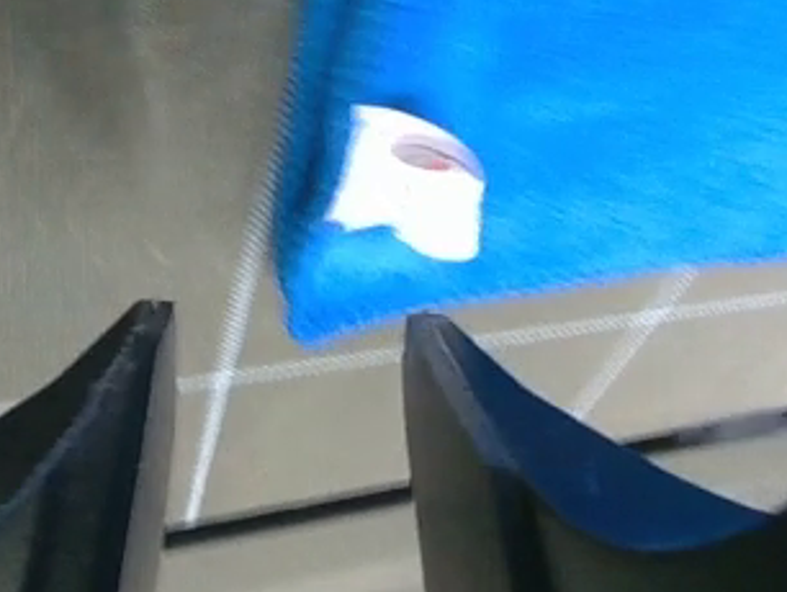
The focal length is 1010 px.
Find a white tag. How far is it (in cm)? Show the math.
Position in the image: (415, 181)
Edges: (346, 167), (481, 201)
Size in pixels = sqrt((481 - 346)^2 + (201 - 167)^2) = 139 px
Actual size: about 2.2 cm
Distance from the camera = focal length * actual size / size in pixels = 1010 * 2.2 / 139 = 16.0 cm
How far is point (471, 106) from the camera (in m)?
0.152
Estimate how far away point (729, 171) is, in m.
0.187
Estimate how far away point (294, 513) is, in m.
0.276
